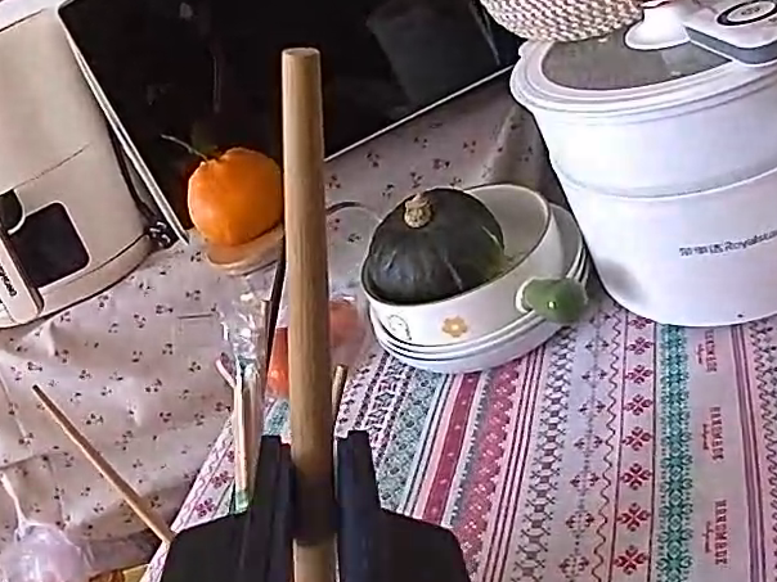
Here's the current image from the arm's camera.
**is the green squash at x=440, y=244 thinner than 6 inches across**
Yes

